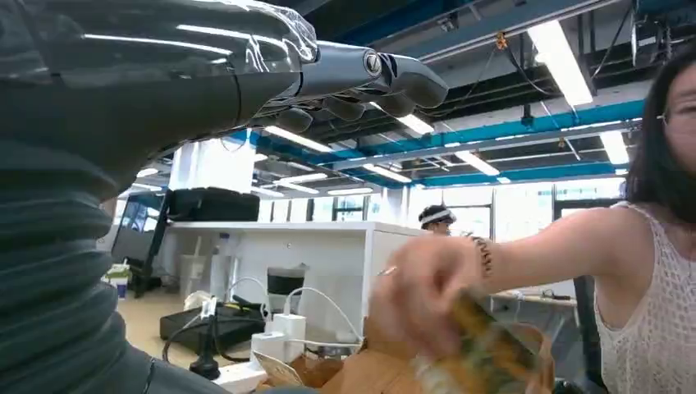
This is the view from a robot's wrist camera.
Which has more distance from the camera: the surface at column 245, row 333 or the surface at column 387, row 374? surface at column 245, row 333
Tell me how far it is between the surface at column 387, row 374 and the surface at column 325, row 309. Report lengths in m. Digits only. 0.466
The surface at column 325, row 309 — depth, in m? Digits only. 0.827
